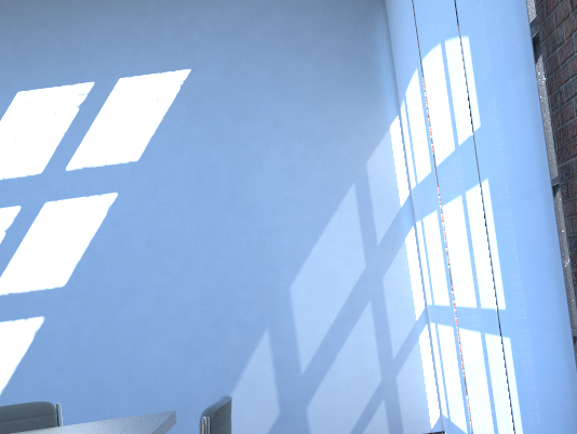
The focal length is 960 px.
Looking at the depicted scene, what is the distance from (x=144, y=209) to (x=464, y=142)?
3116 millimetres

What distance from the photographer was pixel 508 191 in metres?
4.11

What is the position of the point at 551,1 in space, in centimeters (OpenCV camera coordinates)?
(93, -76, 345)

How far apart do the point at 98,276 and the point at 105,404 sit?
967 millimetres

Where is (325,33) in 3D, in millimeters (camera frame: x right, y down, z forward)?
(287, -1390, 7425)

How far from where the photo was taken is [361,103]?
24.2 ft

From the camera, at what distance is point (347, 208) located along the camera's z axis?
7314 millimetres

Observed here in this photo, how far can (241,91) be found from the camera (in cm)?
739

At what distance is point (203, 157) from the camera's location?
24.1 feet

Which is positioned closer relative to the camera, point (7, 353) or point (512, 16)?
point (512, 16)

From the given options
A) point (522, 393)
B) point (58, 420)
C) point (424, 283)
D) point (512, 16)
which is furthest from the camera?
point (424, 283)

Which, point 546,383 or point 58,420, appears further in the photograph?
point 58,420

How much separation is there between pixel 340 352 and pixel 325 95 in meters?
1.95

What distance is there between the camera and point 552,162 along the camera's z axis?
211 inches

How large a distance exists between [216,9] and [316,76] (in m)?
0.91

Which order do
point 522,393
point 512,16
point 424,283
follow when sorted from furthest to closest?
point 424,283, point 522,393, point 512,16

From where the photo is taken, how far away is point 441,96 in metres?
5.45

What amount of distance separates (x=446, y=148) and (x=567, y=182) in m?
2.01

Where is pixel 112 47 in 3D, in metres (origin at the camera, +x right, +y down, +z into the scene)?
(-1.32, -1.27, 7.43)

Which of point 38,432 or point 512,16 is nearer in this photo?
point 512,16

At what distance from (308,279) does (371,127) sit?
4.12 feet

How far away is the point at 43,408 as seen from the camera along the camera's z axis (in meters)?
4.76

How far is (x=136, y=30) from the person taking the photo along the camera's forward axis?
744 centimetres
